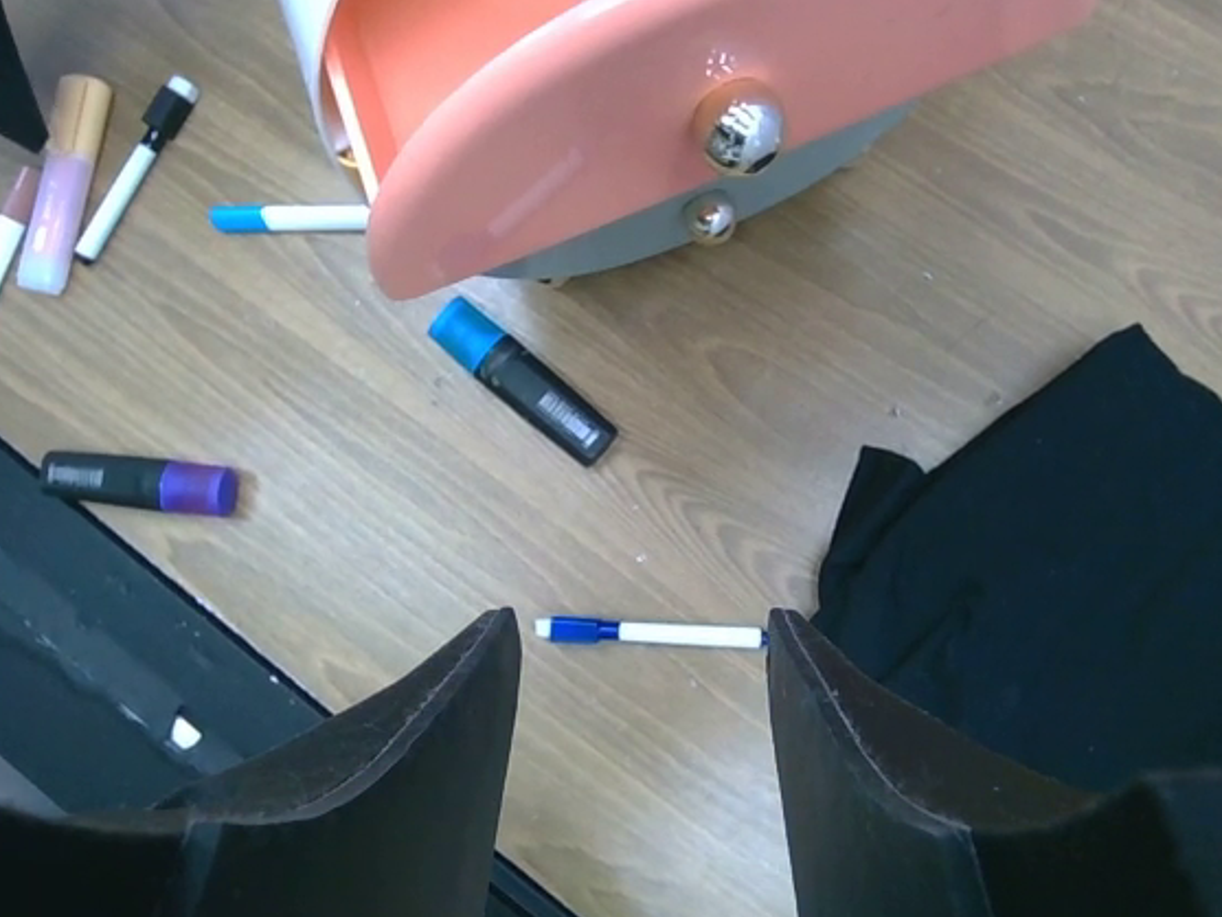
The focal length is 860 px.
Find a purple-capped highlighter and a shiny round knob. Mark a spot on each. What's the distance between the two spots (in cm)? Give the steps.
Purple-capped highlighter: pixel (159, 485), depth ≈ 43.0 cm
Shiny round knob: pixel (740, 123), depth ≈ 20.6 cm
Gap across the image ≈ 28.7 cm
Depth gap = 43.0 − 20.6 = 22.4 cm
Straight-line distance = √(gap across the image² + depth gap²) = √(28.7² + 22.4²) = 36.4 cm
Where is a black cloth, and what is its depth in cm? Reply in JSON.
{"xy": [1091, 595], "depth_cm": 37.6}
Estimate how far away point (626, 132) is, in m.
0.208
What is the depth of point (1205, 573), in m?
0.369
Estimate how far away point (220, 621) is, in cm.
44.2
